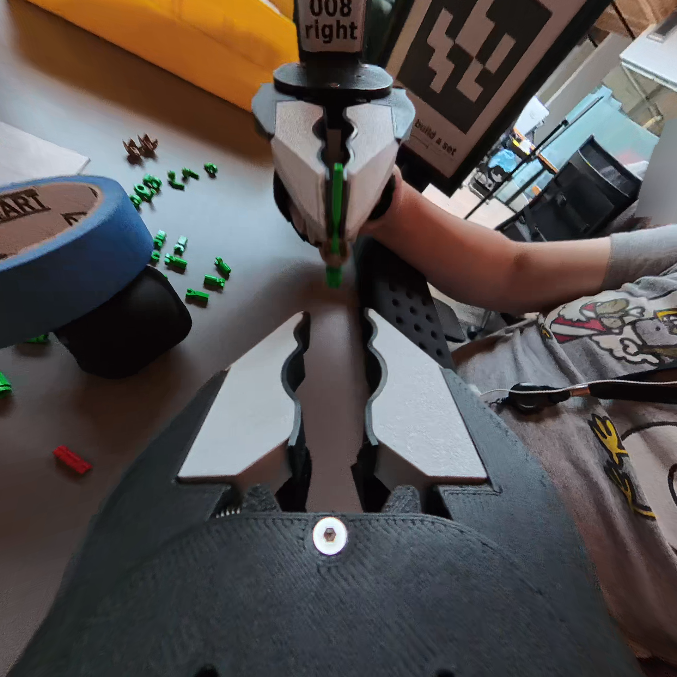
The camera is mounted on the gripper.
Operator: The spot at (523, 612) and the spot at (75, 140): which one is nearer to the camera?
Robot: the spot at (523, 612)
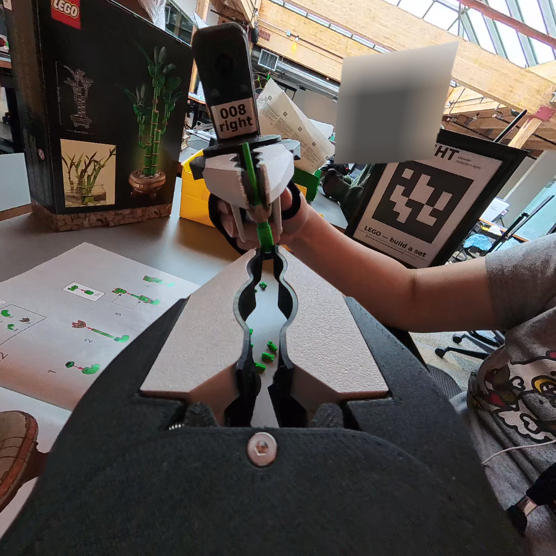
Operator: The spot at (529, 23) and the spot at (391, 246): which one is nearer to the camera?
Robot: the spot at (391, 246)
